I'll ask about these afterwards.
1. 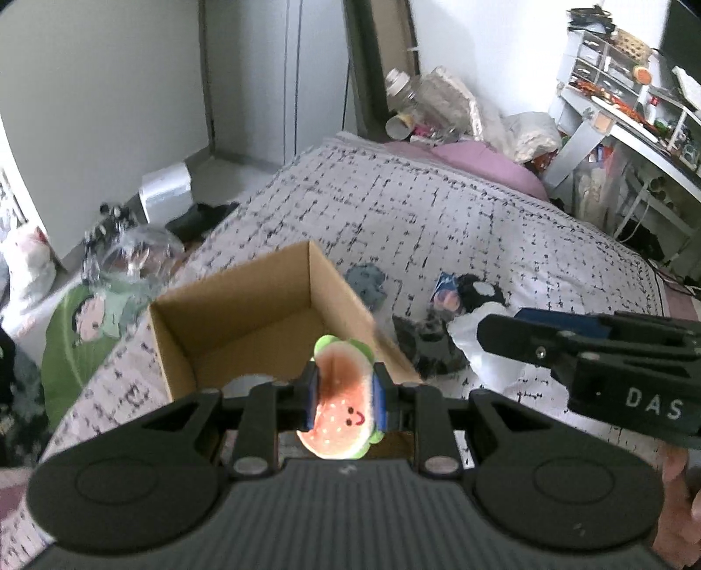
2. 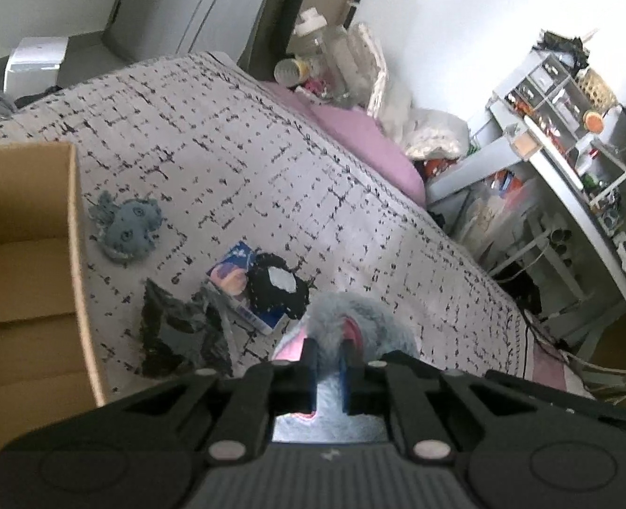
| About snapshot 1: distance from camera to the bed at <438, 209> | 0.48 m |
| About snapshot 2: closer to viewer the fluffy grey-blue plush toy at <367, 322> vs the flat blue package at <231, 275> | the fluffy grey-blue plush toy |
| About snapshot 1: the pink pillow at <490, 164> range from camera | 0.61 m |
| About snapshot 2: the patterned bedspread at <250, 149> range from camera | 0.42 m |
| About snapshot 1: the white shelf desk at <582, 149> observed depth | 0.50 m |
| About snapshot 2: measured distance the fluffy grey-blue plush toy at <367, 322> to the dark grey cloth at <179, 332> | 0.13 m |
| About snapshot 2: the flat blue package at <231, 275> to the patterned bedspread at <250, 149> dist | 0.20 m |
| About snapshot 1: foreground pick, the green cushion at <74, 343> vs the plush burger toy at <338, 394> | the plush burger toy |
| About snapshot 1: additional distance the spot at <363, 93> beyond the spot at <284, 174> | 0.13 m |
